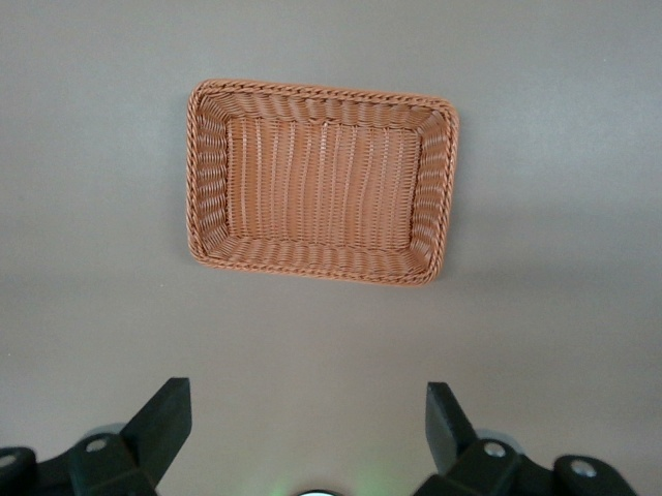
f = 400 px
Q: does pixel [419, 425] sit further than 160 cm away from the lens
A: no
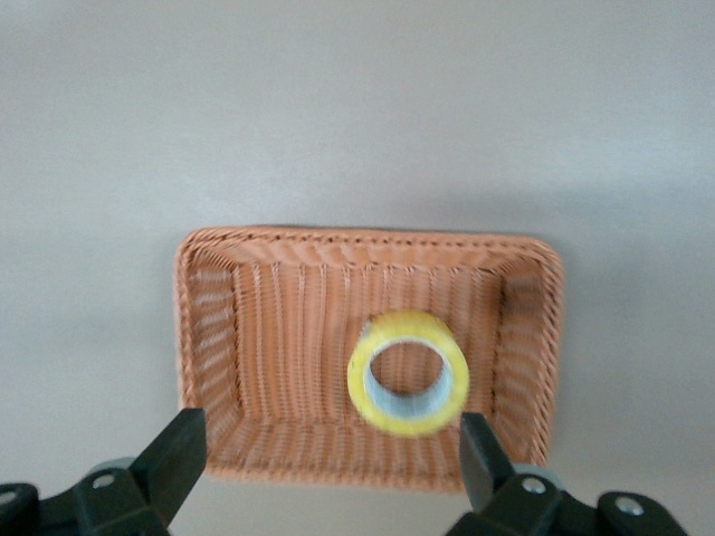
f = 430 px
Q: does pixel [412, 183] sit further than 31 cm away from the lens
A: yes
